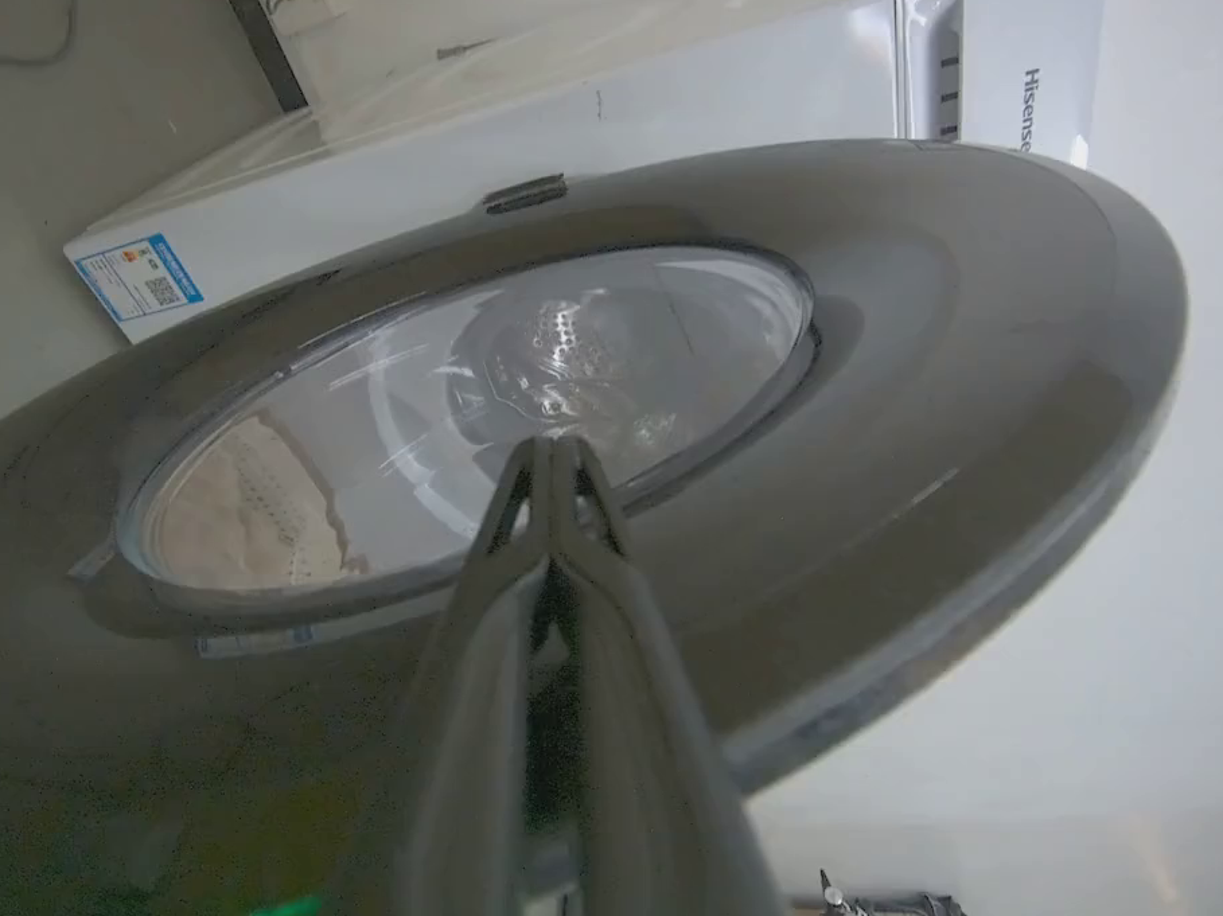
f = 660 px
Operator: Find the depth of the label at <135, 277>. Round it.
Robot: 24 inches
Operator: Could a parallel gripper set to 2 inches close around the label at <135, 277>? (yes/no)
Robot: No
